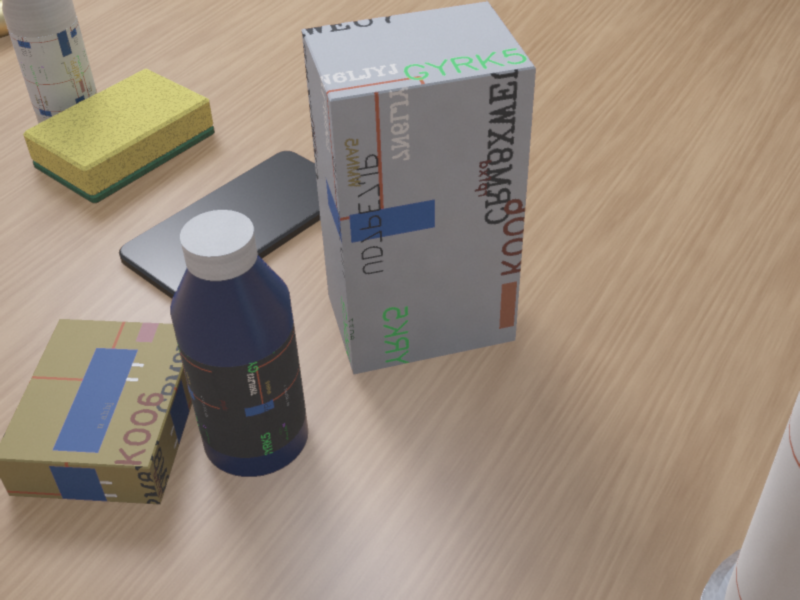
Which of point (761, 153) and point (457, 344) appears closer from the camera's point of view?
point (457, 344)

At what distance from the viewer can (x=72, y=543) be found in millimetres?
453

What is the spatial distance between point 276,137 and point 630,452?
13.42 inches

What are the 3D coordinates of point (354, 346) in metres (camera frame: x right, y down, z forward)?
(-0.023, 0.024, 0.510)

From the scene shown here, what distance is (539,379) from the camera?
519 mm

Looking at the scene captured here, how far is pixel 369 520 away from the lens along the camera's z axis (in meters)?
0.458

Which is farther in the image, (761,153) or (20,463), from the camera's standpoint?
(761,153)

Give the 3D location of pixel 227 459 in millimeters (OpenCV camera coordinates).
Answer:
(-81, 75, 471)

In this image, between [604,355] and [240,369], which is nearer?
[240,369]

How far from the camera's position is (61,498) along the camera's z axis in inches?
18.51

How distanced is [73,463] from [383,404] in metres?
0.152

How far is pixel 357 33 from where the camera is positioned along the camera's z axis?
1.481ft

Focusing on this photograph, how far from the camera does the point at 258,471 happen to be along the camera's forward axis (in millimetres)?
475

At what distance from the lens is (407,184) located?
450 millimetres

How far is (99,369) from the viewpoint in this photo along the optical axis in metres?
0.493

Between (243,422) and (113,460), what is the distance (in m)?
0.061

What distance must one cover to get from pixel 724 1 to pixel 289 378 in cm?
56.1
